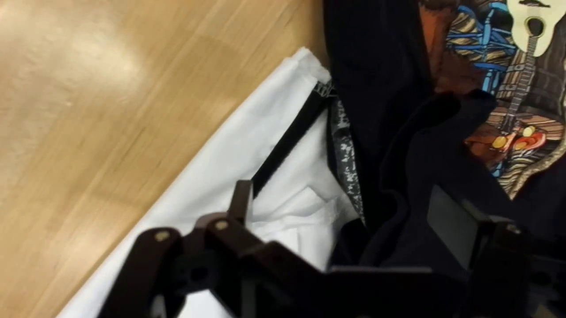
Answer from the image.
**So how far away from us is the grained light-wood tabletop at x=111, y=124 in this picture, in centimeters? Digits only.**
20.2

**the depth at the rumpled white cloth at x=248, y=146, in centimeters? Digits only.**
23.0

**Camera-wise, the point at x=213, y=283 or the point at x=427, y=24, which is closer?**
point at x=213, y=283

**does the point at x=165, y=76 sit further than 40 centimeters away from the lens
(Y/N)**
N.

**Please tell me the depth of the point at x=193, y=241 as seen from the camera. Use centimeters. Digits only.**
11.3

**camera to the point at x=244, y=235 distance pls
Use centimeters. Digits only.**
10.8

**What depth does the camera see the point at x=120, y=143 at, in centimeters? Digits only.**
20.8

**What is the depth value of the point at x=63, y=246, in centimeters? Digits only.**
22.2

